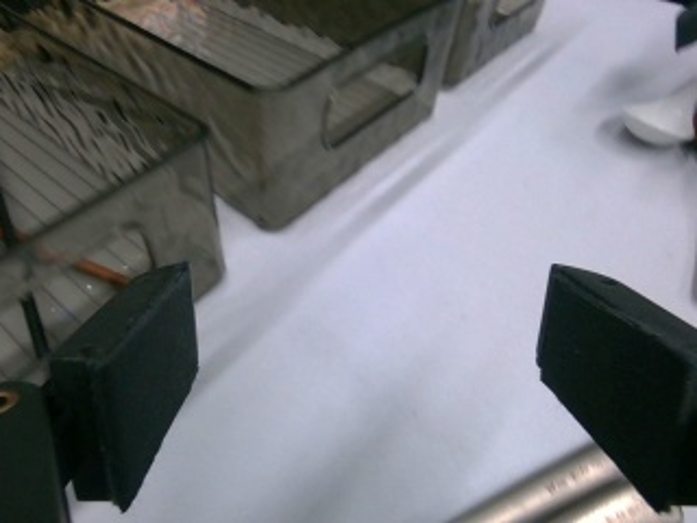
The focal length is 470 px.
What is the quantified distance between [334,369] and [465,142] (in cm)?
17.3

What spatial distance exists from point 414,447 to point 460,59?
9.79 inches

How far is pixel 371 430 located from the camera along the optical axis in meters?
0.175

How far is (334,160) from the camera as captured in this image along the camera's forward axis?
0.234m

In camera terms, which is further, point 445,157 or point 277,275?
point 445,157

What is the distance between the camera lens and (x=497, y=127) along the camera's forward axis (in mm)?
306

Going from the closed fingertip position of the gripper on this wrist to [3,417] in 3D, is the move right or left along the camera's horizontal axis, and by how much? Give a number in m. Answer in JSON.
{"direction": "left", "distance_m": 0.047}

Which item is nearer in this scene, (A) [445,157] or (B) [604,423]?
(B) [604,423]

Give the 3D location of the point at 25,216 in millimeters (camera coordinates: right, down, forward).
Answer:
(-158, -22, 222)

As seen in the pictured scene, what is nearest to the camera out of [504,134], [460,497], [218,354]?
[460,497]

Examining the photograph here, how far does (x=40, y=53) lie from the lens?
0.205m

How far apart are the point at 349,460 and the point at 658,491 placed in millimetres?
113

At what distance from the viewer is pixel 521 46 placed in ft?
1.248

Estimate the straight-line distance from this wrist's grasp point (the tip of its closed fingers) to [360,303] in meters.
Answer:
0.097

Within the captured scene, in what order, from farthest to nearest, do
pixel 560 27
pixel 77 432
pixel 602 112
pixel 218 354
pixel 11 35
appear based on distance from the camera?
1. pixel 560 27
2. pixel 602 112
3. pixel 11 35
4. pixel 218 354
5. pixel 77 432

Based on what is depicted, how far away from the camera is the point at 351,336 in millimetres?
199

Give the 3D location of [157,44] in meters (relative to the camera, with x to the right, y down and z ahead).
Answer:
(-0.080, -0.091, 0.194)

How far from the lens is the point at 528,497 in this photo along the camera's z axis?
0.163 m

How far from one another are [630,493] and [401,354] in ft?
0.297

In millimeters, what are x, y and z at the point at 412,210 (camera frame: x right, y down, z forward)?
(33, -27, 250)

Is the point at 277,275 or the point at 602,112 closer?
the point at 277,275

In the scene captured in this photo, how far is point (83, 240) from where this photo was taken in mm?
133

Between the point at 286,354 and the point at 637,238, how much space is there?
19.2 cm

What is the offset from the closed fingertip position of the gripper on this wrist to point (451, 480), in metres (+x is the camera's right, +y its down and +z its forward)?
(0.032, 0.069, 0.053)

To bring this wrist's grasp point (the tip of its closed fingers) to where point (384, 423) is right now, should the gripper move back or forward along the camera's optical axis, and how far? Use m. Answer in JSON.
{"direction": "forward", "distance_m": 0.063}

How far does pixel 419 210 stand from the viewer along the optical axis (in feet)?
0.821

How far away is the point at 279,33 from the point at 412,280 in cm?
24.4
